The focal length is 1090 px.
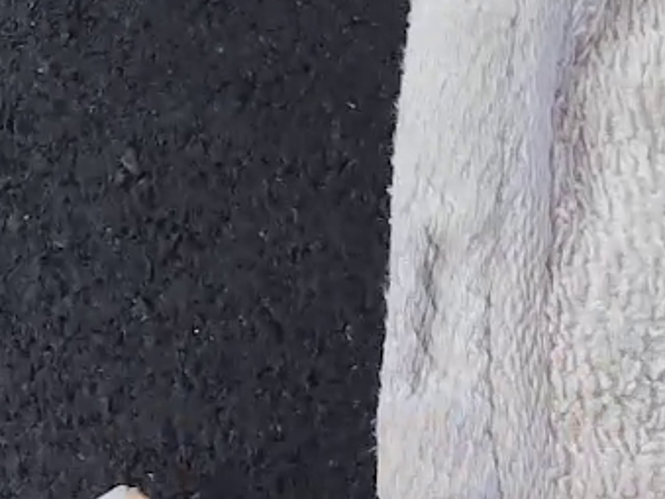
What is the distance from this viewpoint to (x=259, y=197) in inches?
4.84

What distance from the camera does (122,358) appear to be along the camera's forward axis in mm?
118

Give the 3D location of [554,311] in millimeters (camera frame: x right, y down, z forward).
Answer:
(25, 7, 120)

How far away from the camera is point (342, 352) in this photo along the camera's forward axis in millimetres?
117

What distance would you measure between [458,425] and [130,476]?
3.6 cm

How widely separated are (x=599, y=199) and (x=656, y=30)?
25mm

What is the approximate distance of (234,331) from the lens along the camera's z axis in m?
0.118

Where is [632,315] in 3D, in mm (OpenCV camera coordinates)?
(34, 7, 119)

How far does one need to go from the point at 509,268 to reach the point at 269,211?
0.028 m

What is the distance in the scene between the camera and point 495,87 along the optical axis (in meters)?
0.127

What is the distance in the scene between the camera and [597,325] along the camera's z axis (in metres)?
0.119

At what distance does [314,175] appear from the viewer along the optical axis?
0.124 m

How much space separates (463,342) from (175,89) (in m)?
0.046

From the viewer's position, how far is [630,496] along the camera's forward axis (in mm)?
115

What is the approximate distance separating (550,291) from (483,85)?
0.085 feet

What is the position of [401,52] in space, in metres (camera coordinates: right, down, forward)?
(0.008, -0.024, 0.128)

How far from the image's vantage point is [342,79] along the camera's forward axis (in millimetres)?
127

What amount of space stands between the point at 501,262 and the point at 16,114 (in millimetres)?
62
